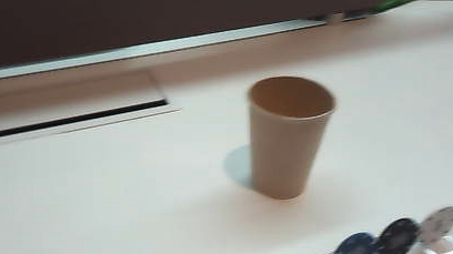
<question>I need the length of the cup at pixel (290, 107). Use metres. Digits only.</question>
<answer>0.107</answer>
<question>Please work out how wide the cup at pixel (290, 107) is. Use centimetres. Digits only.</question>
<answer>5.9</answer>
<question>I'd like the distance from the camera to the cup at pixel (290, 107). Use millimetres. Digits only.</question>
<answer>463</answer>
